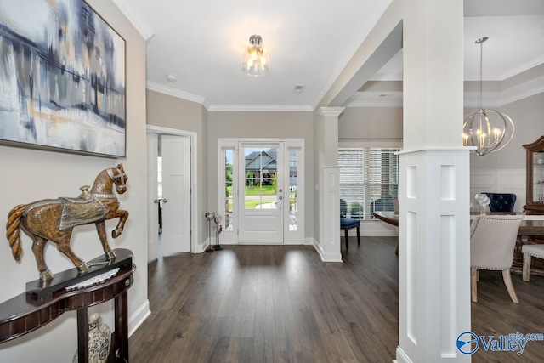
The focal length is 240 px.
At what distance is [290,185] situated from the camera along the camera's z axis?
4.63 meters

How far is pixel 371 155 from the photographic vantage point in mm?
5238

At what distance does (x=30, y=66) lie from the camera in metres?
1.07

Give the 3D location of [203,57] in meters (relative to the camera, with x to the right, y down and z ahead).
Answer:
(-0.78, -1.41, 2.72)

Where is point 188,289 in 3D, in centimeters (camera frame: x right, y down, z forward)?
(-96, 124, 275)

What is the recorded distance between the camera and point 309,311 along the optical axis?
2289 millimetres

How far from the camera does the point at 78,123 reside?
4.47 feet

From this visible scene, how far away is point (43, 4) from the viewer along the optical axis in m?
1.15

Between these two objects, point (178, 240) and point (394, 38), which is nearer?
point (394, 38)

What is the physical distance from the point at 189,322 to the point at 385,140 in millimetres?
4878

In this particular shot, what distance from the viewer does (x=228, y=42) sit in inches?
95.6

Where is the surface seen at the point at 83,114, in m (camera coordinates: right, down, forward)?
(-1.10, -0.39, 1.40)

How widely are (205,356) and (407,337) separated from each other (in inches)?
54.0

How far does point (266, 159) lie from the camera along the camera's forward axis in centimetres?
463

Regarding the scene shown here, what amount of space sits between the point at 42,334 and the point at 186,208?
2882 mm

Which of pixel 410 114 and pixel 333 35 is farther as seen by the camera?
pixel 333 35

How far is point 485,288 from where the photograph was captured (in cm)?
274

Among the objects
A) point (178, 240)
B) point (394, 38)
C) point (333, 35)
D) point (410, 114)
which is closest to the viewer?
point (410, 114)

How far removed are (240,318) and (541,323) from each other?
262cm

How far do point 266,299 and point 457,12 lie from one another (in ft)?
8.86

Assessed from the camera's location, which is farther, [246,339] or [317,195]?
[317,195]

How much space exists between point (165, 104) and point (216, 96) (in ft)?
2.71

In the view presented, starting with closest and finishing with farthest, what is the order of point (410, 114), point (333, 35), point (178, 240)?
point (410, 114) < point (333, 35) < point (178, 240)
